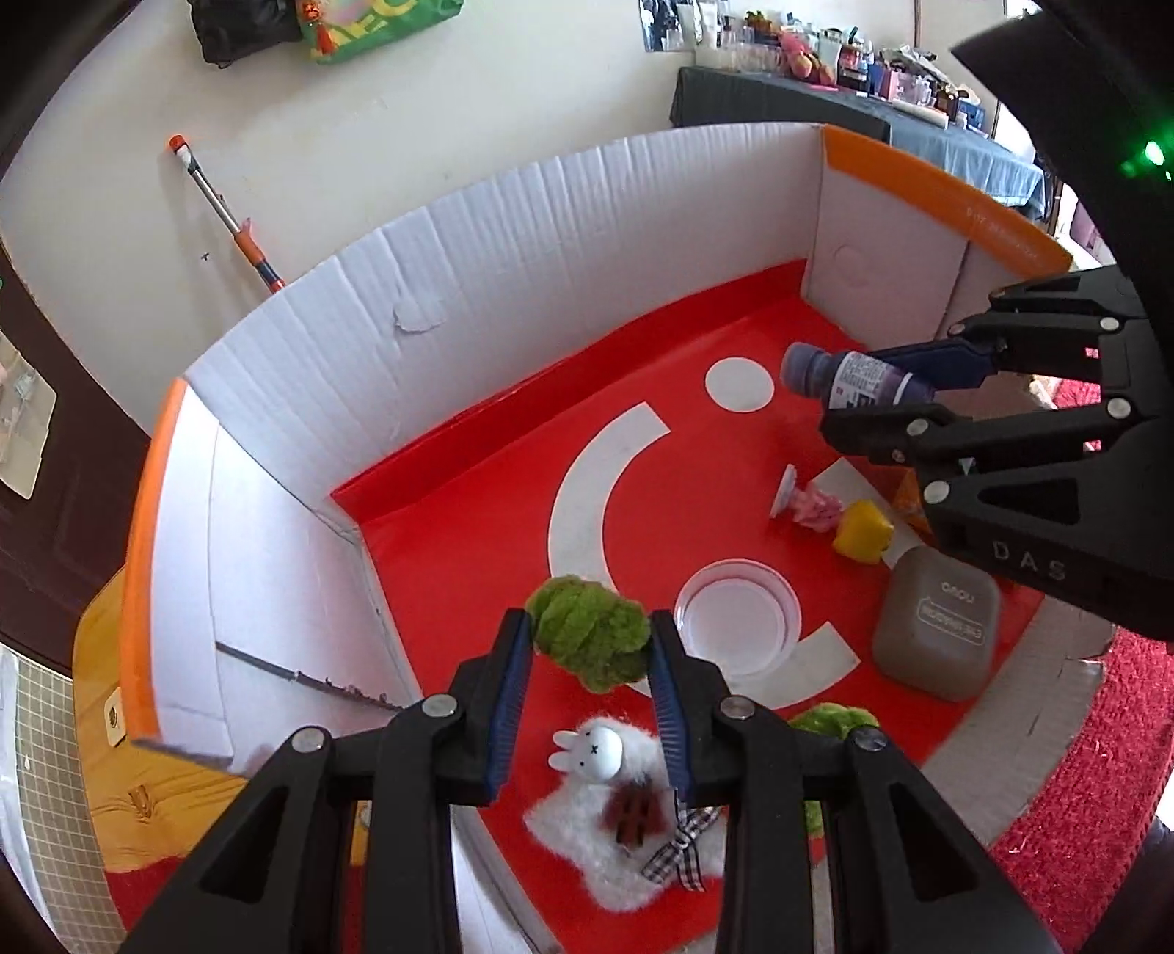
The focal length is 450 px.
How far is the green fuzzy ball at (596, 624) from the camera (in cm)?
11.7
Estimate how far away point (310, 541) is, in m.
0.14
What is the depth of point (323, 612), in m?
0.13
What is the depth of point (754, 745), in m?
0.06
